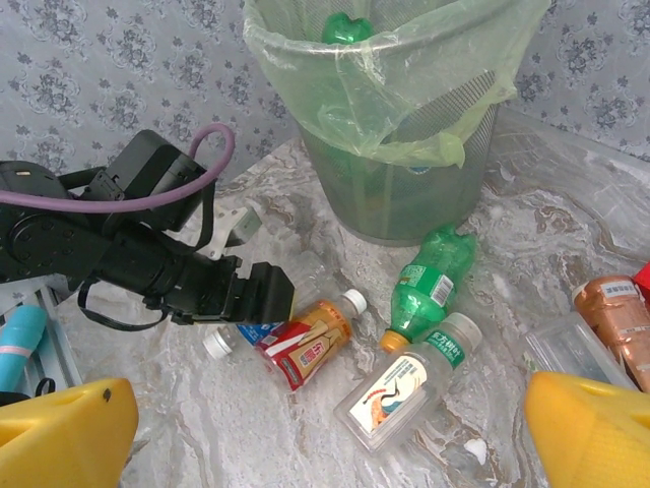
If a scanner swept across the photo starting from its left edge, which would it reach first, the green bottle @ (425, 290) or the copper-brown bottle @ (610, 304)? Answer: The green bottle
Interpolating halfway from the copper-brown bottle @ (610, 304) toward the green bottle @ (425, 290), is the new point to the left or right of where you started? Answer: Left
